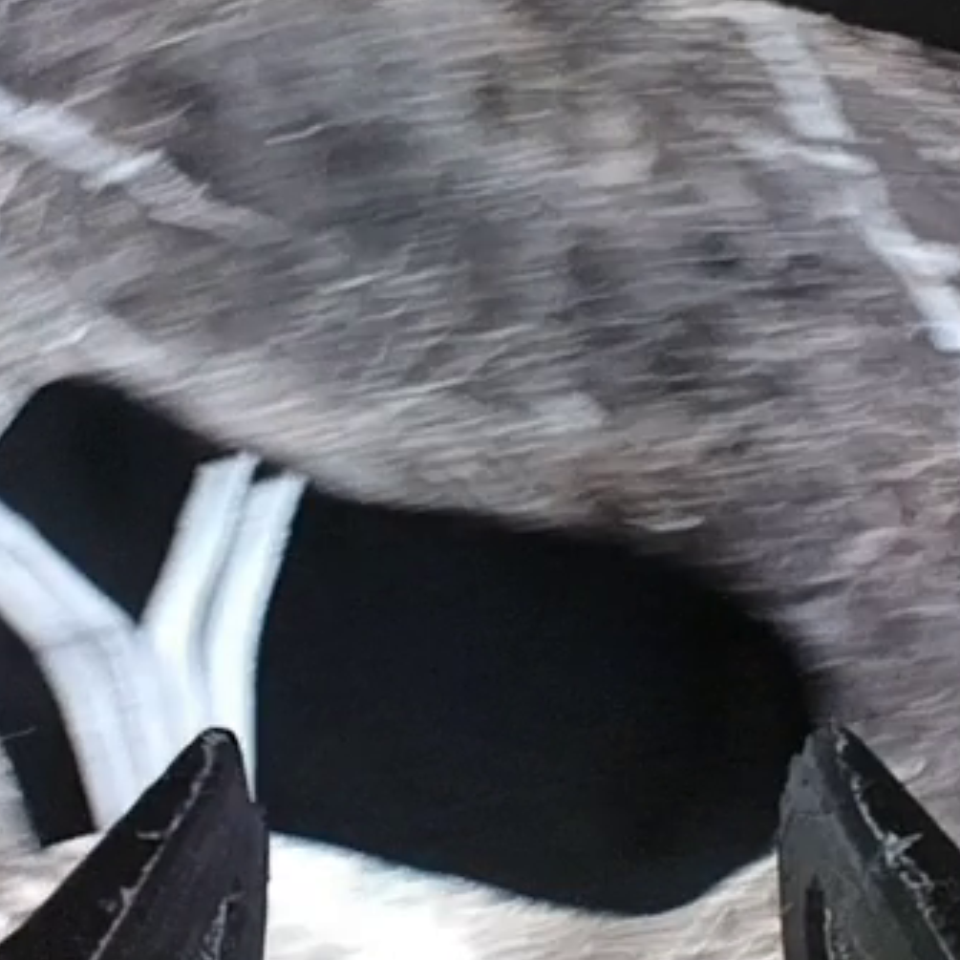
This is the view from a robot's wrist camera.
Report the distance the fabric at pixel (540, 714) lies ahead of the fingertips along the gripper's heading. It's 7.6 centimetres.
sideways offset the fabric at pixel (540, 714) vs gripper Maybe 0.4 centimetres right.
